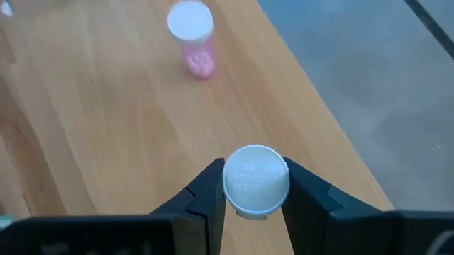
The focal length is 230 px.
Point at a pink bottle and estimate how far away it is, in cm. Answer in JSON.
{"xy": [189, 18], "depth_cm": 13.3}
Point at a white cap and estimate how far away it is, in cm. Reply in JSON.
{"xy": [256, 179], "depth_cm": 8.9}
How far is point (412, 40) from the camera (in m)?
1.282
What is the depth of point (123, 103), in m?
0.186
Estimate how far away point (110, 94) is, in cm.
18.7
